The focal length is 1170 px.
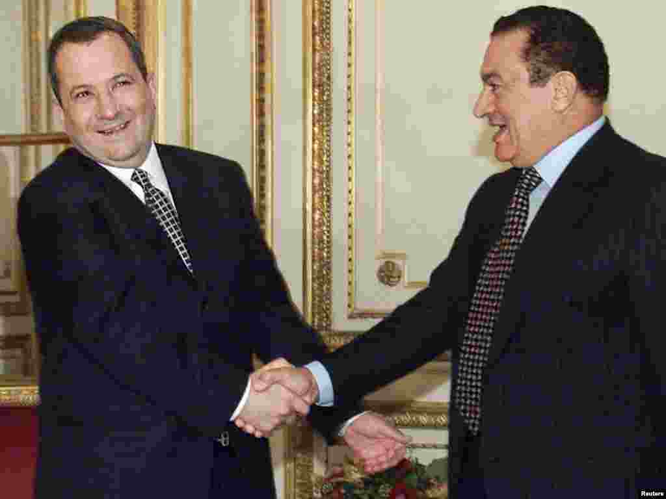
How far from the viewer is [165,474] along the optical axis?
2.74m

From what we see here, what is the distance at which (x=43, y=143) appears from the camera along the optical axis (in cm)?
481

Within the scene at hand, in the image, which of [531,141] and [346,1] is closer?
[531,141]

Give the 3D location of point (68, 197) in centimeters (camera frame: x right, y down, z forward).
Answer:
(-64, -13, 284)

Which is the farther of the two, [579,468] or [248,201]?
[248,201]

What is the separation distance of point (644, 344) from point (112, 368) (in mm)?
1209

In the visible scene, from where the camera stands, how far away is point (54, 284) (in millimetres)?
2816

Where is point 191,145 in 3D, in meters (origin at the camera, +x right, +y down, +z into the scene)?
(-0.59, -0.44, 4.91)

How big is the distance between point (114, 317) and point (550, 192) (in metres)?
1.07

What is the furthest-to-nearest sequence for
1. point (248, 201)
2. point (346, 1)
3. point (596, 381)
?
1. point (346, 1)
2. point (248, 201)
3. point (596, 381)

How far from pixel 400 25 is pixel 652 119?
1055 millimetres

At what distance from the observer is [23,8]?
16.6ft

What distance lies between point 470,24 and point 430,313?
1.84 m

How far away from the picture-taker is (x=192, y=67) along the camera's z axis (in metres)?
4.91

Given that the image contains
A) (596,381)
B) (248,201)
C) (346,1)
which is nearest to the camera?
(596,381)

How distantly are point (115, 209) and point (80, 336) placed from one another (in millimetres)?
323

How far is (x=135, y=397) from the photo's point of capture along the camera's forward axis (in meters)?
2.75

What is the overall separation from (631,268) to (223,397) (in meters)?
1.03

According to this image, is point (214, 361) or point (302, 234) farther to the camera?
point (302, 234)

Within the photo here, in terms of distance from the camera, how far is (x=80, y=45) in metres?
2.89

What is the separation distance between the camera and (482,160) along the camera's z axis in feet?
15.2

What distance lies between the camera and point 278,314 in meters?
3.19

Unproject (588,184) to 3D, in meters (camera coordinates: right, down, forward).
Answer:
(0.58, -0.15, 2.64)
